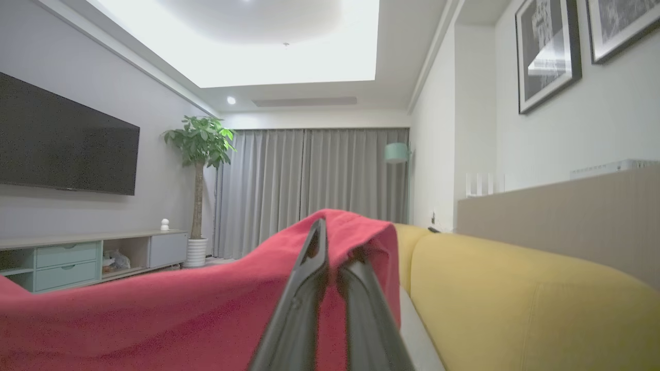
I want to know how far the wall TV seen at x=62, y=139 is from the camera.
That's 72.8in.
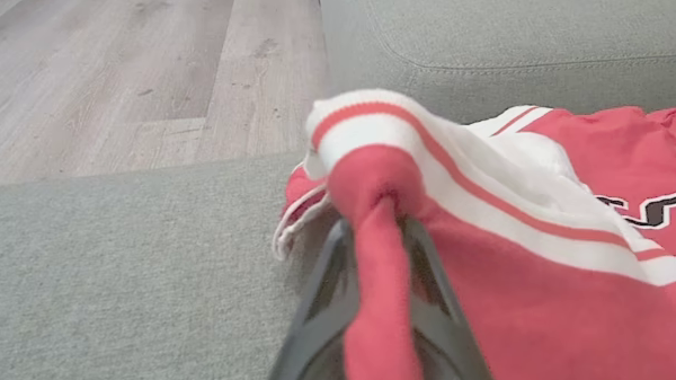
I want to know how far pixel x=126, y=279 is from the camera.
That's 8.9in.
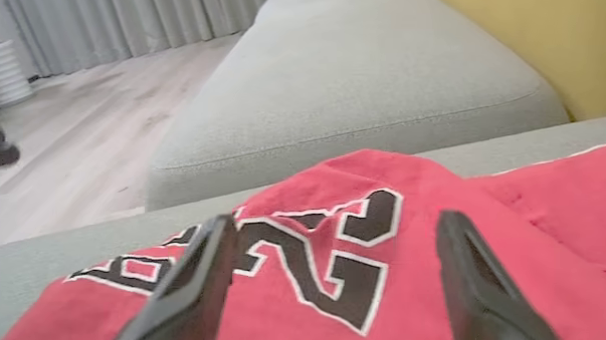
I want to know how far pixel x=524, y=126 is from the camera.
That's 22.7in.
